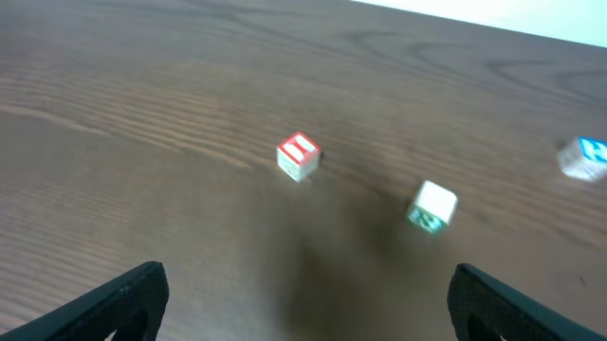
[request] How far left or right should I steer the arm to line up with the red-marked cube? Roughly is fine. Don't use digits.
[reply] Seven millimetres left
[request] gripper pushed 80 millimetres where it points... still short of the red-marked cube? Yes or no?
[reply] Yes
